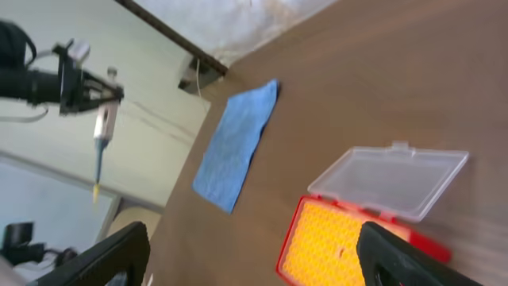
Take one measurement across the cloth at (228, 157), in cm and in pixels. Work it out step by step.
True size ≈ 30.4 cm
Edges: (210, 201), (257, 89)
Apparent size = sqrt((257 - 210)^2 + (201 - 89)^2) = 121 px
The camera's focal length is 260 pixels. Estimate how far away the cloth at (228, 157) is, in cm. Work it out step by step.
Distance = focal length * true size / apparent size = 260 * 30.4 / 121 = 65.3 cm
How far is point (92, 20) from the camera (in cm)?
151.6
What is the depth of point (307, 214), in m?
0.265
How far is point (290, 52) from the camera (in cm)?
60.5
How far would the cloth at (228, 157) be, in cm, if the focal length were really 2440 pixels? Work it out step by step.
Distance = focal length * true size / apparent size = 2440 * 30.4 / 121 = 613.0 cm
